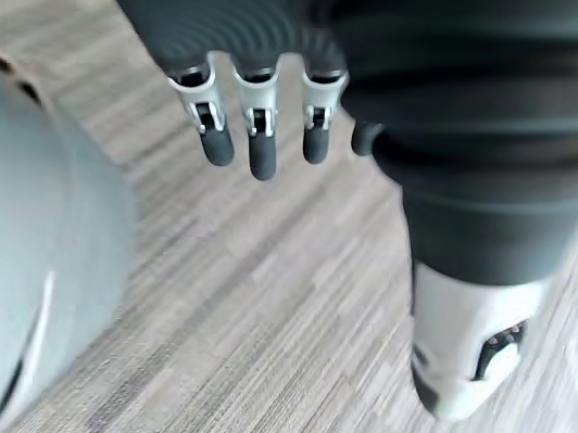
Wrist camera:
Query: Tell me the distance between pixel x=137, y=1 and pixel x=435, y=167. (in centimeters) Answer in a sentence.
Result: The distance from pixel x=137, y=1 to pixel x=435, y=167 is 6.6 centimeters.
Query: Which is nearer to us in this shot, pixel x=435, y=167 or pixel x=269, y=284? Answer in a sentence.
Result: Checking pixel x=435, y=167 against pixel x=269, y=284, the one with less depth is pixel x=435, y=167.
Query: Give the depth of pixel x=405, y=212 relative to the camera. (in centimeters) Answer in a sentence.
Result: Along the camera's viewing axis, pixel x=405, y=212 is 6.7 centimeters out.
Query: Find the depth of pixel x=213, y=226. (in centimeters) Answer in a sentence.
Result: Measured from the camera, pixel x=213, y=226 is 60.9 centimeters away.
